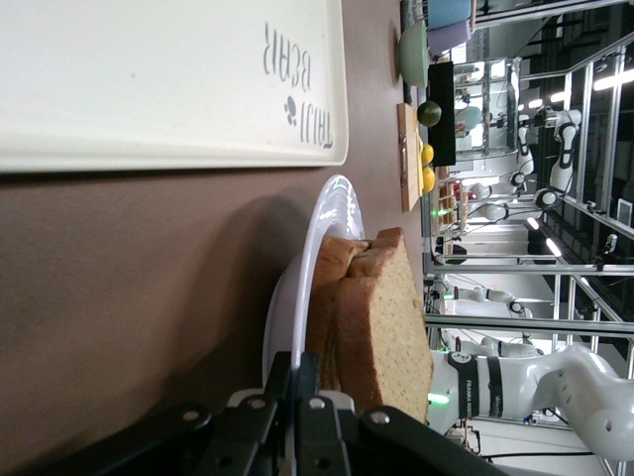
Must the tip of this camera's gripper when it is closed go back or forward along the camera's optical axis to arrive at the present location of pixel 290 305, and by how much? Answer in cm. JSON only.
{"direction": "forward", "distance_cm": 1.9}

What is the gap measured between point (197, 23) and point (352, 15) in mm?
334

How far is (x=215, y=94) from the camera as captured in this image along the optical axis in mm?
173

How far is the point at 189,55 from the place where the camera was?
0.513 feet

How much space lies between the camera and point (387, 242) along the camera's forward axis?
233mm

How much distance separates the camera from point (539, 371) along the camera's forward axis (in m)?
0.700

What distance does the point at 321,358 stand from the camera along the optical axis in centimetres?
17.1

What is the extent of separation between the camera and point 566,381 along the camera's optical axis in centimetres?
67.4

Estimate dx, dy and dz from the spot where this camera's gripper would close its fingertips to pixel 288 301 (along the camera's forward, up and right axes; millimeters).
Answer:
(22, 33, -5)

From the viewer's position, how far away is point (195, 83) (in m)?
0.159

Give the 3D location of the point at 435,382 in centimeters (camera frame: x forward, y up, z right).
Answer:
(69.9, -25.6, 21.1)

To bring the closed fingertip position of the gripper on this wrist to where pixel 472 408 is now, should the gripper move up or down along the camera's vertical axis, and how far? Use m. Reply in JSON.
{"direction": "down", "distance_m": 0.240}

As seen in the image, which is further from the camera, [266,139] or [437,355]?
[437,355]

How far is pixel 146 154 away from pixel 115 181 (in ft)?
0.050

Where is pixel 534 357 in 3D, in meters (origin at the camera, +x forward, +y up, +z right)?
(0.731, -0.221, 0.412)

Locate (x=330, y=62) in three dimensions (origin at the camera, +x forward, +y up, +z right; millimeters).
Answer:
(338, 158, 9)

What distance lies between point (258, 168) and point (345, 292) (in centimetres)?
8.6

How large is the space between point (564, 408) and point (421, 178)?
0.640 m

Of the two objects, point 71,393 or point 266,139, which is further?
point 266,139

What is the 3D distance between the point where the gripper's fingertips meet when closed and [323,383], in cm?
1.3

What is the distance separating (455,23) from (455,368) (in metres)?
0.860

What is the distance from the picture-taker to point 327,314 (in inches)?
7.01

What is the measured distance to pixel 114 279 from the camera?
4.77 inches

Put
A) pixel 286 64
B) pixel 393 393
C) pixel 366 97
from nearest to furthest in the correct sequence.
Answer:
pixel 393 393, pixel 286 64, pixel 366 97

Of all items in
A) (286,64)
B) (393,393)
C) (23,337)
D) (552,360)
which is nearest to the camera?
(23,337)

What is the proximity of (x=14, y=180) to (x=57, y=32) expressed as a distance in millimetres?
43

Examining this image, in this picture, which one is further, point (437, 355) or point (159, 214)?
point (437, 355)
